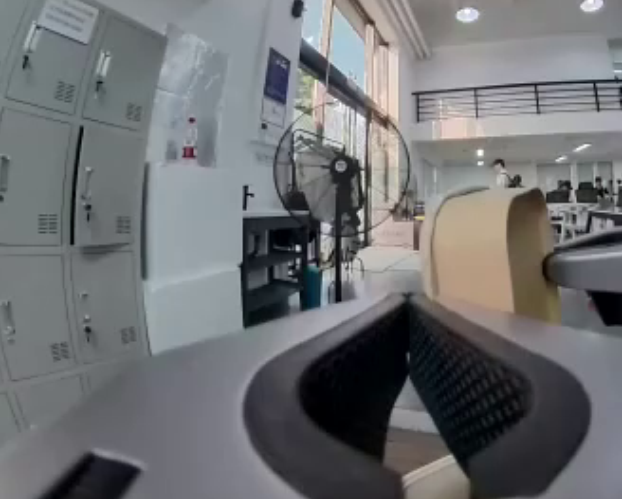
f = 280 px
| depth at the container at (495,253) | 0.13 metres |
